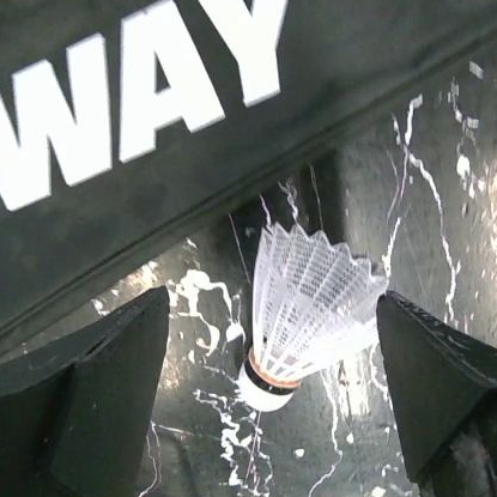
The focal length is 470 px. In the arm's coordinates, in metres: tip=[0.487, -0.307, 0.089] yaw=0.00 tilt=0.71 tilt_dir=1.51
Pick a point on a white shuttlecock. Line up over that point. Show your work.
White shuttlecock: pixel (315, 294)
Spot straight below the gripper: (268, 275)
Gap right in the picture ≈ 0.018 m
Gap up in the picture ≈ -0.006 m
Picture right, in the arm's axes = (cos(yaw), sin(yaw)) = (cos(0.00), sin(0.00)) = (1.000, 0.000)
Picture up, in the arm's axes = (-sin(yaw), cos(yaw)) = (0.000, 1.000)
Move = gap right × picture right + gap up × picture up = 0.018 × (1.000, 0.000) + (-0.006) × (0.000, 1.000) = (0.018, -0.006) m
New position = tip + move = (0.487, -0.307) + (0.018, -0.006) = (0.505, -0.313) m
Length of the move = √(0.018² + (-0.006)²) = 0.019 m
Lined up to begin with (within 0.02 m)? 0.019 < 0.02, so yes
